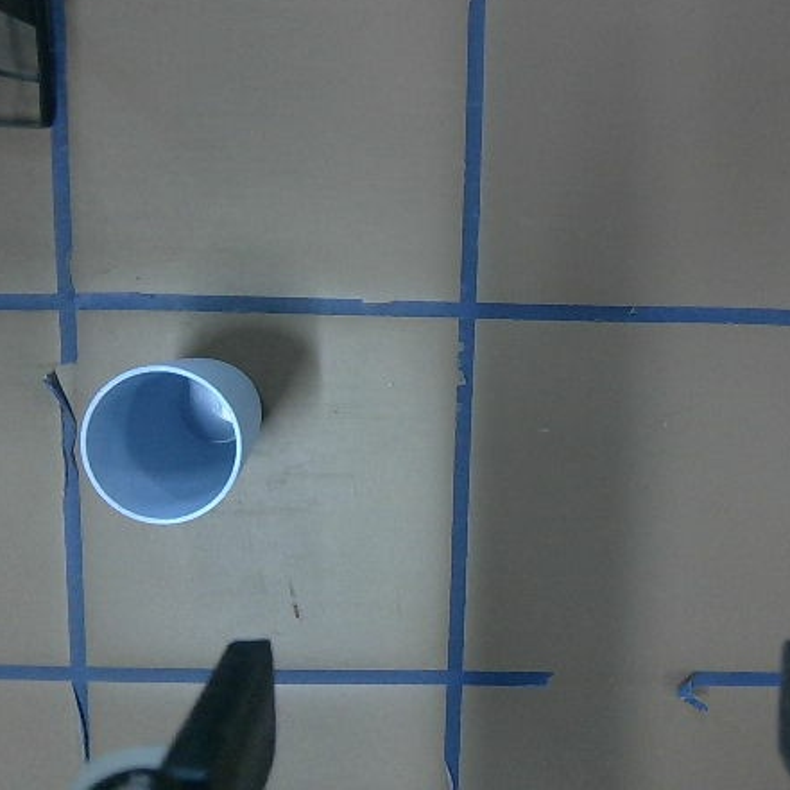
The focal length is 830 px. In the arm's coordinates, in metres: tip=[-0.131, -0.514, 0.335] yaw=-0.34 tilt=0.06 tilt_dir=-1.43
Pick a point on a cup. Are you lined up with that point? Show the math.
Cup: at (171, 430)
Where the gripper would land: (460, 365)
Offset right in the picture ≈ -0.174 m
Offset up in the picture ≈ -0.035 m
Picture right, in the arm's axes = (cos(yaw), sin(yaw)) = (cos(-0.34), sin(-0.34)) = (0.943, -0.333)
Picture up, in the arm's axes = (-sin(yaw), cos(yaw)) = (0.333, 0.943)
Move = offset right × picture right + offset up × picture up = -0.174 × (0.943, -0.333) + (-0.035) × (0.333, 0.943) = (-0.176, 0.025) m
New position = tip + move = (-0.131, -0.514) + (-0.176, 0.025) = (-0.307, -0.489) m
Length of the move = √((-0.176)² + 0.025²) = 0.178 m
Lined up (within 0.02 m)? 0.178 ≥ 0.02, so no
